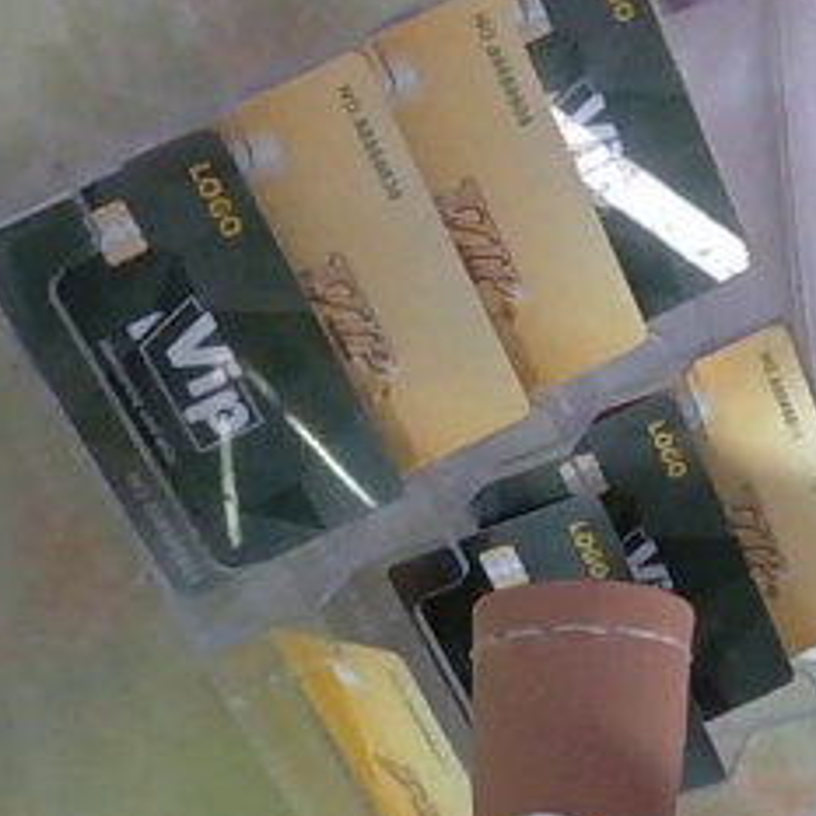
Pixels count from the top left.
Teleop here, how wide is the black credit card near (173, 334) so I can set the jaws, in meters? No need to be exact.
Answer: 0.05 m.
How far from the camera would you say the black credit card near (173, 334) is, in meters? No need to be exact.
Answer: 0.28 m.
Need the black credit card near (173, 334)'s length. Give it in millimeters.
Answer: 84 mm.
